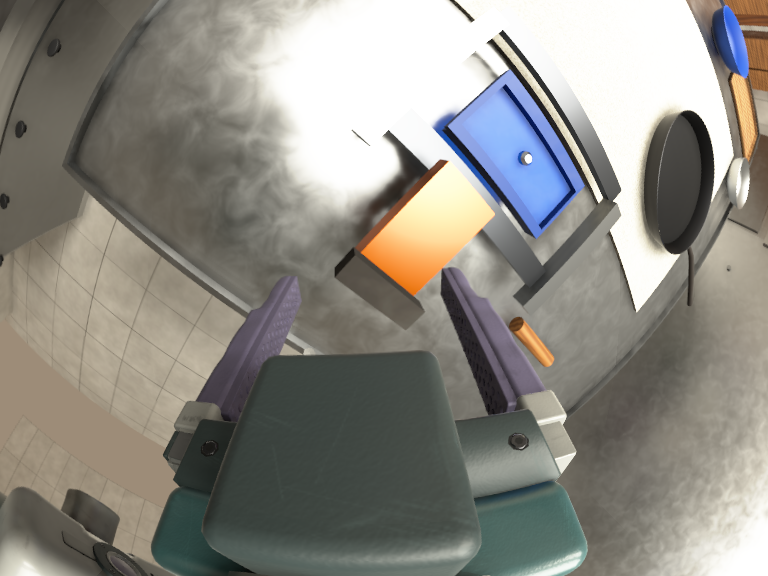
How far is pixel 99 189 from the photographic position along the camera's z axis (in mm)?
327

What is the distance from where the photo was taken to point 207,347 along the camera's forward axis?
1518 mm

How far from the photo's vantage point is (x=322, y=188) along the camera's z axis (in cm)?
41.5

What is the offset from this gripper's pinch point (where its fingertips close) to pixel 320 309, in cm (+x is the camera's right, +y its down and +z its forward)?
(-10.0, 3.8, 33.5)

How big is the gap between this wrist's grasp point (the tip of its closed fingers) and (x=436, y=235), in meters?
0.16

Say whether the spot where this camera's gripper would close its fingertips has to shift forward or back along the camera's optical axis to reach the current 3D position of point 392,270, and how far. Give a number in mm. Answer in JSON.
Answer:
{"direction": "forward", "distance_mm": 152}

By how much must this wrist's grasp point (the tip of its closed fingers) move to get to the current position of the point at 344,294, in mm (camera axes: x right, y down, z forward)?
(-58, 13, 330)

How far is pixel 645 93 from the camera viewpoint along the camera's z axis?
14.64 inches

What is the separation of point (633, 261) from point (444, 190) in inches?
24.40

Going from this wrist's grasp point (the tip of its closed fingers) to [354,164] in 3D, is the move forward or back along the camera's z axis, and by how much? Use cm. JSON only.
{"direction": "forward", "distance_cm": 23.8}

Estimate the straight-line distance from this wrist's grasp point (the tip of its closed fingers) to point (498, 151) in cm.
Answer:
29.0

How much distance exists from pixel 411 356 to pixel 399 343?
1.717 ft

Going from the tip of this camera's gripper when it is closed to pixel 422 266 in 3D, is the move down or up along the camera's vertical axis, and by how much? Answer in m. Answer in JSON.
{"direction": "up", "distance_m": 0.022}

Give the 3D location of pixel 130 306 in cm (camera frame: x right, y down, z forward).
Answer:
(-148.1, 10.8, 131.7)

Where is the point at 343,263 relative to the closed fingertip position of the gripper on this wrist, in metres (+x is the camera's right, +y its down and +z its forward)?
(-0.032, -0.022, 0.124)

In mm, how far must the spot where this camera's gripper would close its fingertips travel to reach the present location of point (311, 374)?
124

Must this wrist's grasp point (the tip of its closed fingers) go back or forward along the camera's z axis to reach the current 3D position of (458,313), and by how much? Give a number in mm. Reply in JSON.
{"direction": "back", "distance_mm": 39}

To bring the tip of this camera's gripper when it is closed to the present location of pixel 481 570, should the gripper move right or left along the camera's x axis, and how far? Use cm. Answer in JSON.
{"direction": "right", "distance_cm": 2.3}

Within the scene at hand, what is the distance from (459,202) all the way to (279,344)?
9.40 inches

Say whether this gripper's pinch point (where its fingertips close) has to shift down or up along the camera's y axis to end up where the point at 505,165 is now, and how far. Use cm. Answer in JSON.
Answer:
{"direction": "up", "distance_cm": 15.9}
